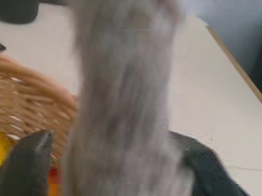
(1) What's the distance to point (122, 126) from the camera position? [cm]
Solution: 6.6cm
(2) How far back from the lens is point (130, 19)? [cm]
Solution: 6.0cm
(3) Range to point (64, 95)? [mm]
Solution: 188mm
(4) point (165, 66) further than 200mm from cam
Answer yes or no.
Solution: no
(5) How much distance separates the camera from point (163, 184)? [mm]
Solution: 66mm
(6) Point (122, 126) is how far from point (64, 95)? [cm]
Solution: 12.8cm
